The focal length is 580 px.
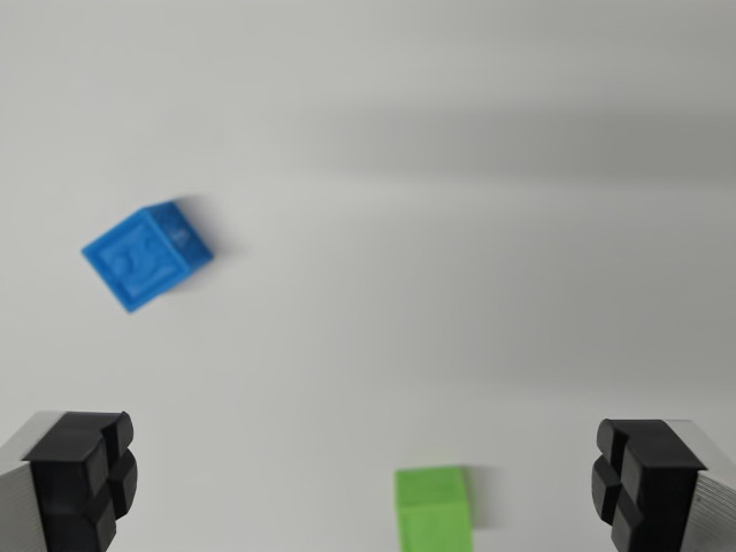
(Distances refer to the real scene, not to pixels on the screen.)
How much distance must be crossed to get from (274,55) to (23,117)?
0.192 meters

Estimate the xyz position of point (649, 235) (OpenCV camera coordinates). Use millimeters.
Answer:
(201, -32, 433)

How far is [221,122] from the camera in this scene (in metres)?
0.428

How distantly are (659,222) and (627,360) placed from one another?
108 millimetres

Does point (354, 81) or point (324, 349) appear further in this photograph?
point (324, 349)

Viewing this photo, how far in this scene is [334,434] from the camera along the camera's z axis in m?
0.472

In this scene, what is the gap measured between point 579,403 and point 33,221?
44.3cm

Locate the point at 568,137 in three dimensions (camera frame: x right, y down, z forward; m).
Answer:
(0.138, -0.101, 0.422)

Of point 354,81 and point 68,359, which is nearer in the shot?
point 354,81

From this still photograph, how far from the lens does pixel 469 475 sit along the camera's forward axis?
474mm

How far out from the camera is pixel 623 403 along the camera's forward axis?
0.458 metres

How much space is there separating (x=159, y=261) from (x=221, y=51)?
15.6cm

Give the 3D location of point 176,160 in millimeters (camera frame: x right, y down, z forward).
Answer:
(-149, -87, 434)

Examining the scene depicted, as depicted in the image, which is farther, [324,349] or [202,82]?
[324,349]

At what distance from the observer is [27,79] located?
42.6 centimetres

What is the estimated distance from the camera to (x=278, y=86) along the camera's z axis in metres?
0.422

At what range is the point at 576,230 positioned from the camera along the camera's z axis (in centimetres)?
43.4

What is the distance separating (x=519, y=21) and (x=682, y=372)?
28.9cm

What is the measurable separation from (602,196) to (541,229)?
1.94 inches

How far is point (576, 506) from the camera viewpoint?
0.477 m

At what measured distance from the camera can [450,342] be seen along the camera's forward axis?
0.454 meters
